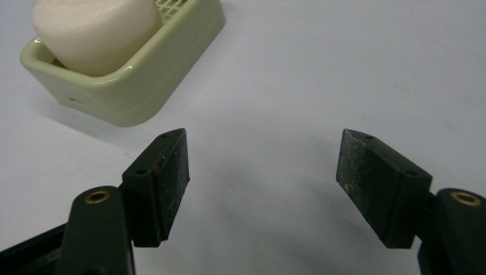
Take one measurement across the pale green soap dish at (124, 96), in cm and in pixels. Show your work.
Physical size ≈ 10.8 cm
Edge pixels: (50, 93), (211, 41)
Size in pixels = sqrt((211 - 50)^2 + (93 - 41)^2) = 169 px
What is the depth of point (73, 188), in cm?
13.2
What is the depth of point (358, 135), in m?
0.091
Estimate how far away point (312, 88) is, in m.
0.148
